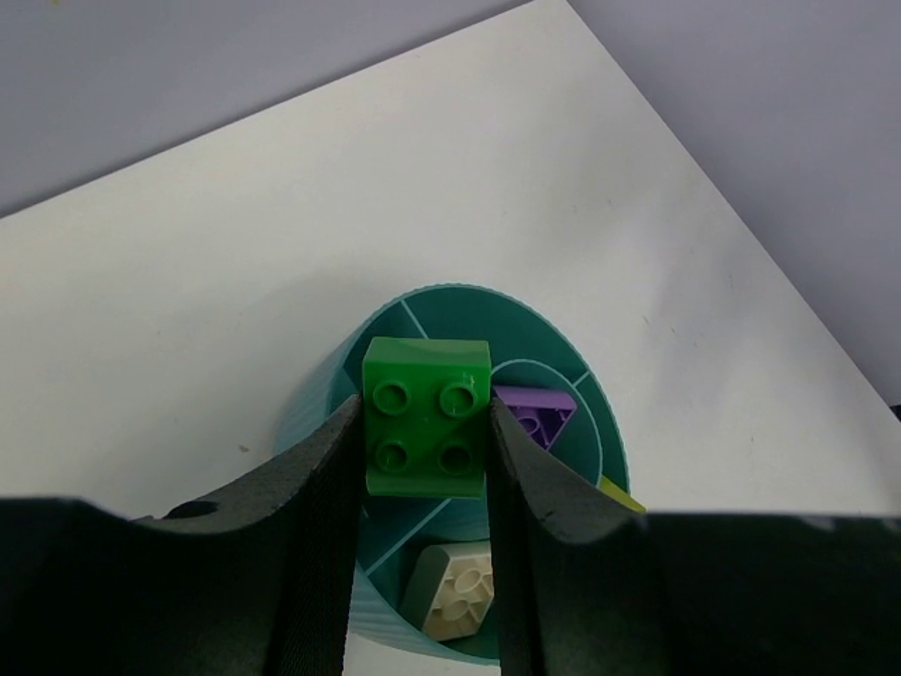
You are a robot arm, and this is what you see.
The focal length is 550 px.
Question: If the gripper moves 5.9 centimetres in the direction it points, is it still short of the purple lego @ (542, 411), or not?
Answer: no

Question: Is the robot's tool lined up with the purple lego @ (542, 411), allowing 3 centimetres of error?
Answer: no

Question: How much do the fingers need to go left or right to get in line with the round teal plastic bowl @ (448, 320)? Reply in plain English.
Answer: Maybe 0.5 centimetres right.

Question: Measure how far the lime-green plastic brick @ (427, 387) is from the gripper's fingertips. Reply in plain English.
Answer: About 1.3 centimetres straight-line.

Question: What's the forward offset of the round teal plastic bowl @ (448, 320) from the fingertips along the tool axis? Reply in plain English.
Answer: About 9.0 centimetres.

